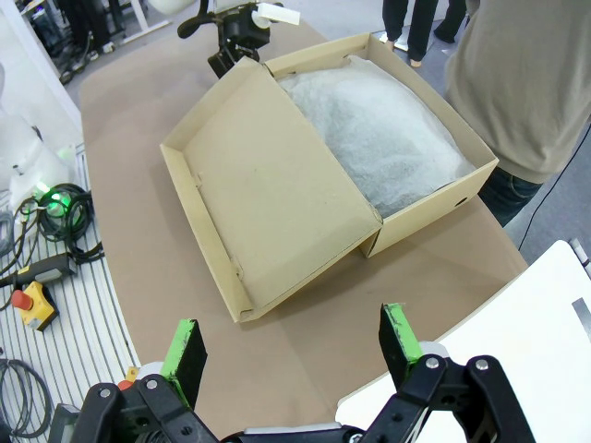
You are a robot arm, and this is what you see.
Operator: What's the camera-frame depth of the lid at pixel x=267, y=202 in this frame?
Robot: 17.9 in
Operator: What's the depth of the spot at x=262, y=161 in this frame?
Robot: 18.3 in
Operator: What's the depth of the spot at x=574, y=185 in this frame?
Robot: 57.8 in
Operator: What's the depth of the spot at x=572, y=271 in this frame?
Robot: 12.2 in
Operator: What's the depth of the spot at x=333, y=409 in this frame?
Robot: 15.2 in
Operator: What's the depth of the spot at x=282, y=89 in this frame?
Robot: 18.1 in
